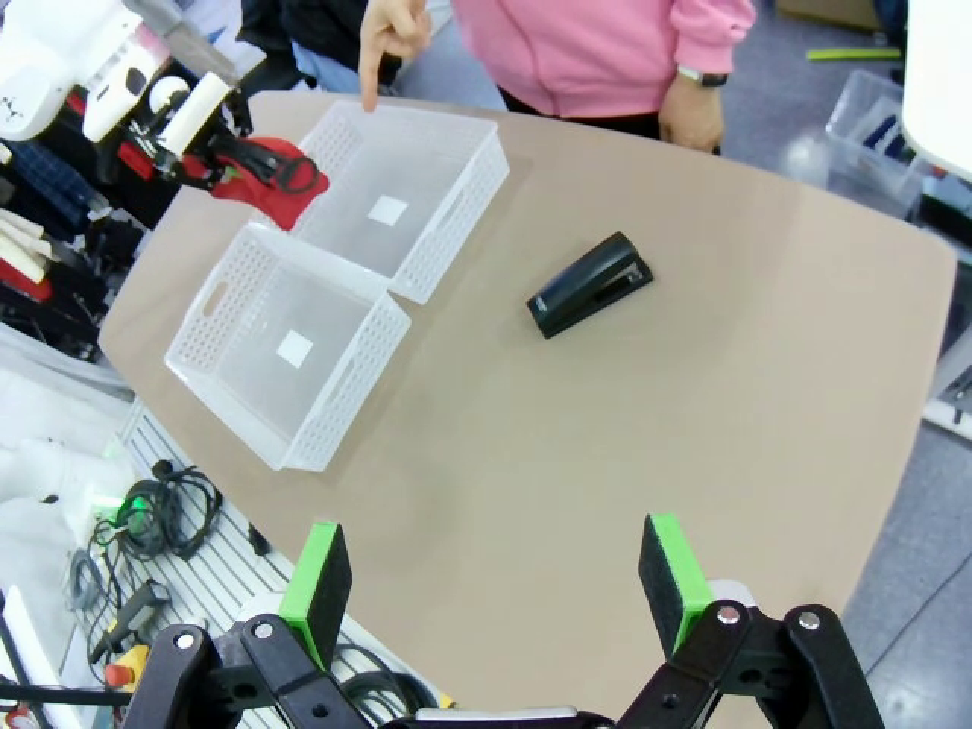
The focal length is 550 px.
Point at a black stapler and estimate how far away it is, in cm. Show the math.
Position in the image: (609, 272)
Opposite edges: (531, 315), (638, 254)
Span in the image = √((638 − 531)² + (315 − 254)²) = 123 px
Real span ≈ 11.2 cm
Distance = focal length × real span ÷ span in the image = 550 × 11.2 ÷ 123 = 50.1 cm
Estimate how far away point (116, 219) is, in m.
2.866
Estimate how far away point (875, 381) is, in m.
0.392
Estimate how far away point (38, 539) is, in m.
0.839
